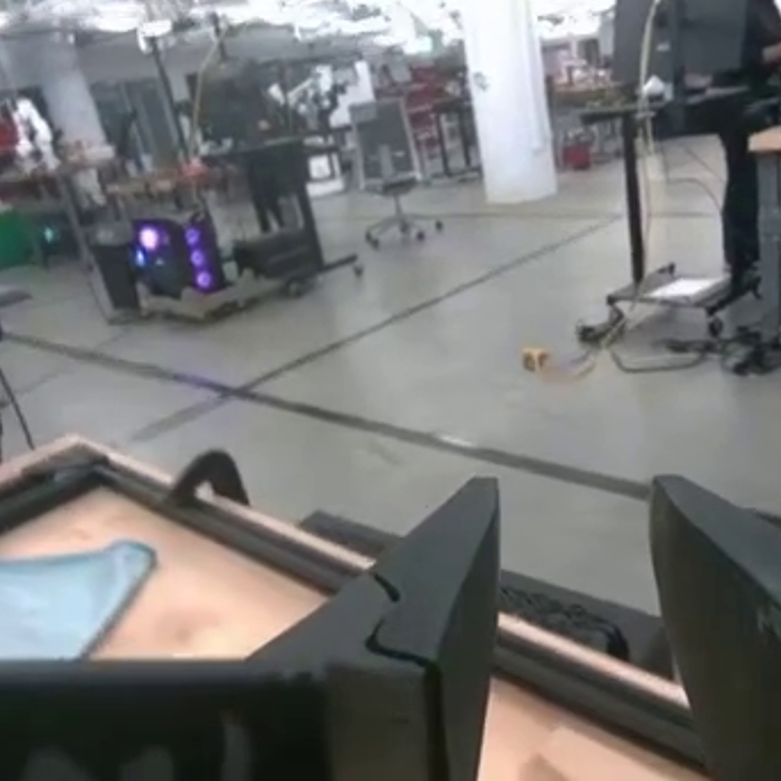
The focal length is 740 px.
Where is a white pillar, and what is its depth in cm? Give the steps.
Location: (504, 44)
Opposite edges: (472, 86), (542, 77)
Size in the image = √((542 - 472)² + (86 - 77)²) = 71 px
True size ≈ 52.9 cm
Distance from the camera = focal length × true size / size in the image = 740 × 52.9 / 71 = 551.4 cm
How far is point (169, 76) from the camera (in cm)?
483.1
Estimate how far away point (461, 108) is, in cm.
588.6
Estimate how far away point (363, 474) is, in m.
2.392
